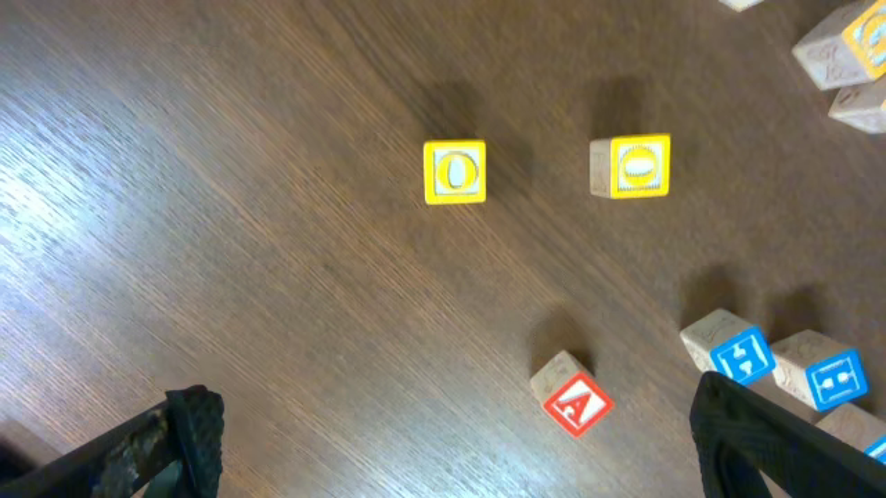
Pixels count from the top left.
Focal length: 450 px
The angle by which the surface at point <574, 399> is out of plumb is 88°.
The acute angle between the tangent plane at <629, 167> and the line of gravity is 89°.
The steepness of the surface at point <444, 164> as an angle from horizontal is 4°.
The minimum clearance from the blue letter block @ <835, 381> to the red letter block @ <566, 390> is 11.0 centimetres.
